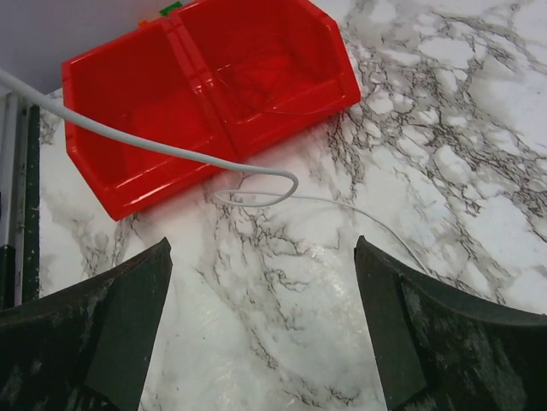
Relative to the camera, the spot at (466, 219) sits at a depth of 24.6 centimeters.
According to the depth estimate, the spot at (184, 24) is 34.9 centimeters from the camera.
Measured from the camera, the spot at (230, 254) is 27.4 centimeters away.
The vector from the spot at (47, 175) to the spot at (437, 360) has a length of 42.9 centimeters.
